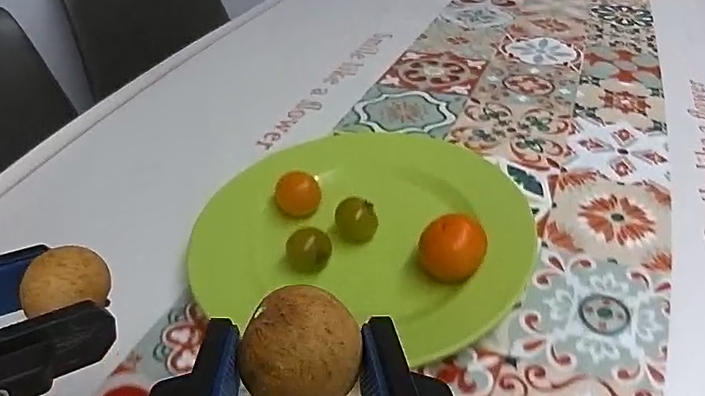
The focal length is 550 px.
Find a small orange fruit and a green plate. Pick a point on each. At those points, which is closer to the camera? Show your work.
Small orange fruit: at (456, 241), depth ~ 29.5 cm
Green plate: at (411, 177), depth ~ 39.0 cm
Depths: 29.5 < 39.0
Answer: small orange fruit
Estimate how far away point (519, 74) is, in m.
0.522
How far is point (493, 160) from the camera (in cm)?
40.9
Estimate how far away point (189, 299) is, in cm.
33.8
